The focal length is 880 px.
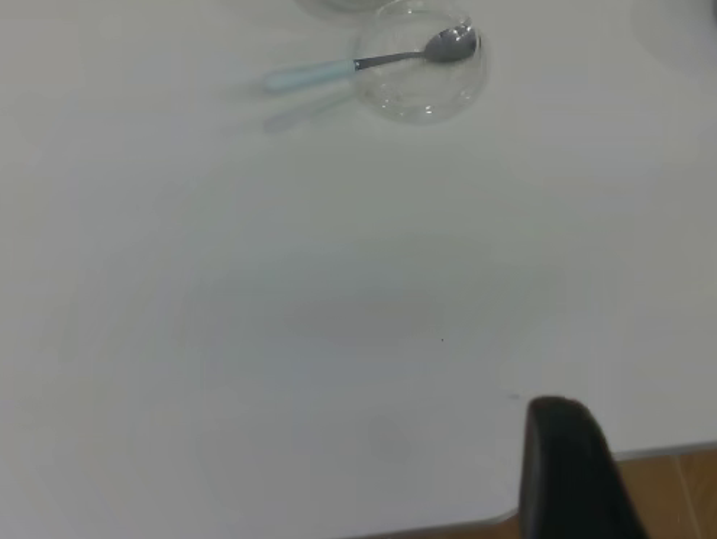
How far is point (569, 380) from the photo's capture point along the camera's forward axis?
0.480 metres

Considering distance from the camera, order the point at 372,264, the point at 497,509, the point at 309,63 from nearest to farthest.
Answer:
the point at 497,509, the point at 372,264, the point at 309,63

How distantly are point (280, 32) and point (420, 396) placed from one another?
26.4cm

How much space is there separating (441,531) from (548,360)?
0.108 meters

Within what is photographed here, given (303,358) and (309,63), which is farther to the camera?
(309,63)

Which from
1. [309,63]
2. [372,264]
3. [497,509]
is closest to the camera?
[497,509]

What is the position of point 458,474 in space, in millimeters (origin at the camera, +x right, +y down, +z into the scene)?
(52, 106, 462)

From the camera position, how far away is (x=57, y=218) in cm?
53.6

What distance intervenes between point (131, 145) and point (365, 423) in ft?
0.755

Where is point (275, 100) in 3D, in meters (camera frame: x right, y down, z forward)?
(-0.053, -0.108, 0.564)

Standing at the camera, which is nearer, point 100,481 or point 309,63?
point 100,481

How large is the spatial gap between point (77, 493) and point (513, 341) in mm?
245

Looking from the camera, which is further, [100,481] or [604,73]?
[604,73]

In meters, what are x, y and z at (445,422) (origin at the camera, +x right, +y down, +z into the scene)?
(0.046, 0.082, 0.474)

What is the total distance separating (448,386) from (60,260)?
23.8 cm

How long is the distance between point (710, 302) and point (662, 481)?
31.76 inches

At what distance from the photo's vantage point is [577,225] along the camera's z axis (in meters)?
0.518

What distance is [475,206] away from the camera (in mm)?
526

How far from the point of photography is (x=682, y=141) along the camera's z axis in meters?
0.537

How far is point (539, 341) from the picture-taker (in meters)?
0.490

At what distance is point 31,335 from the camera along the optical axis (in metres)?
0.505

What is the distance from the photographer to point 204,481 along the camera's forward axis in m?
0.467

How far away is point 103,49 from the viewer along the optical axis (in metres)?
0.586
